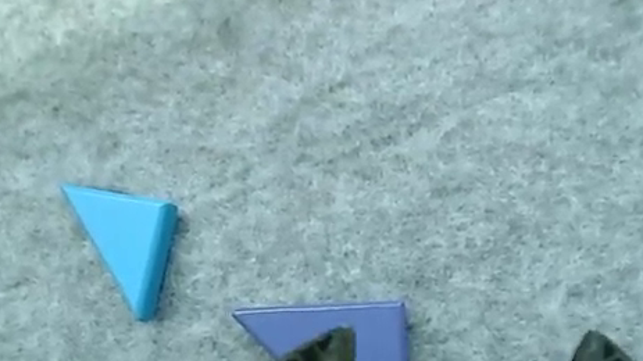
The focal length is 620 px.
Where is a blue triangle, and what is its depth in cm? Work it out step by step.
Location: (129, 235)
Edge pixels: (101, 256), (178, 211)
Span in the image = sqrt((178 - 101)^2 + (256 - 211)^2) = 89 px
True span ≈ 2.4 cm
Depth = focal length * true span / span in the image = 620 * 2.4 / 89 = 16.7 cm
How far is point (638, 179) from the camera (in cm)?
17.3
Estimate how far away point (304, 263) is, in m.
0.180
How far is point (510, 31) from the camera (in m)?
0.186
